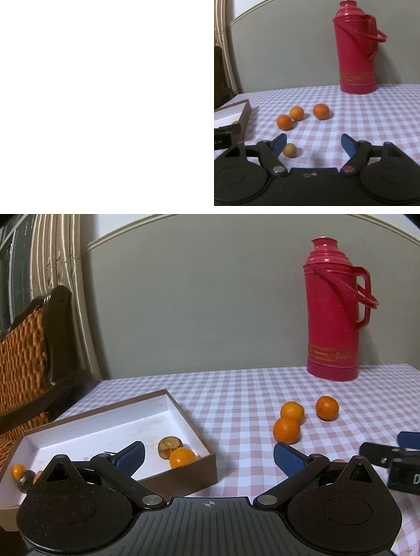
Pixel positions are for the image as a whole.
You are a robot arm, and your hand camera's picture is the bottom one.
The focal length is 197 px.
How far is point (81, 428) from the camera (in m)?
0.31
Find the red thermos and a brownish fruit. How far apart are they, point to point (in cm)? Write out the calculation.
Red thermos: at (335, 319), depth: about 35.8 cm
Brownish fruit: at (169, 446), depth: about 24.6 cm
Difference in the image plane: about 41.8 cm
Depth difference = 35.8 - 24.6 = 11.2 cm
Straight-line distance = sqrt(difference in the image plane^2 + depth difference^2) = sqrt(41.8^2 + 11.2^2) = 43.3 cm
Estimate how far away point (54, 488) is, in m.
0.05
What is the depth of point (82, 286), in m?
0.53
